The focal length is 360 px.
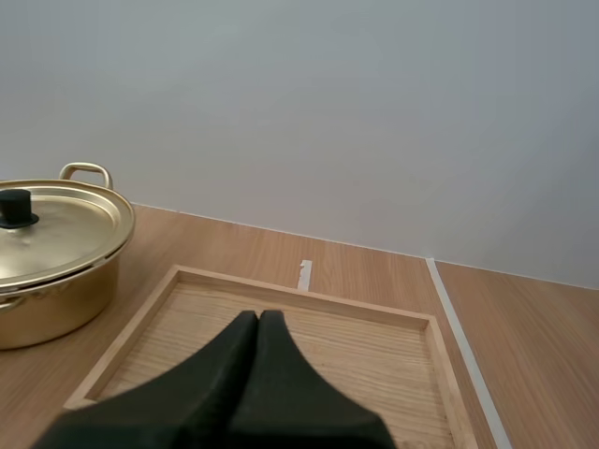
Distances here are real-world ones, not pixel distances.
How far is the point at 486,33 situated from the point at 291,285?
32.1 centimetres

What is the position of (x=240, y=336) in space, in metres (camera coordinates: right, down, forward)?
(-0.016, 0.028, 0.093)

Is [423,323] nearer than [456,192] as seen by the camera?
Yes

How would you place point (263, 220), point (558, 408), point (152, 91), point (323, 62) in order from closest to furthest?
point (558, 408), point (323, 62), point (152, 91), point (263, 220)

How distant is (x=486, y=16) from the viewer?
344 millimetres

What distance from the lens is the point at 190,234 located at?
1.492 feet

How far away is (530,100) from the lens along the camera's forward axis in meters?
0.38

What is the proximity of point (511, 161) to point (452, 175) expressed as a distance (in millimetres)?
65

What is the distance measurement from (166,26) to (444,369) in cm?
42.8

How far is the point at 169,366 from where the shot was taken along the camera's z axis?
270mm

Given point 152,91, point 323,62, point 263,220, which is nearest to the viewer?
point 323,62

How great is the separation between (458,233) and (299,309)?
9.71 inches

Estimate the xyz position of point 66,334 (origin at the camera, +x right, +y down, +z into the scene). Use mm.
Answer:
(-190, 86, 290)

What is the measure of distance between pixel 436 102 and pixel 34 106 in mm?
481

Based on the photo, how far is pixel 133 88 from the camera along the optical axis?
0.42m

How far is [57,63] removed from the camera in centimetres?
41.5

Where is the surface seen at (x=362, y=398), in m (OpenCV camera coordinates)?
(0.046, 0.128, 0.271)

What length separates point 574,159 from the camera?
0.40m

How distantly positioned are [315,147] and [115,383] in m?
0.31

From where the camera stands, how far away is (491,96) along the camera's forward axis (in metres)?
0.38

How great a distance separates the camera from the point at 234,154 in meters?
0.45

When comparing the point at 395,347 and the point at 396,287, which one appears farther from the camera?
the point at 396,287

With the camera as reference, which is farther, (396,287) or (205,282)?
(396,287)
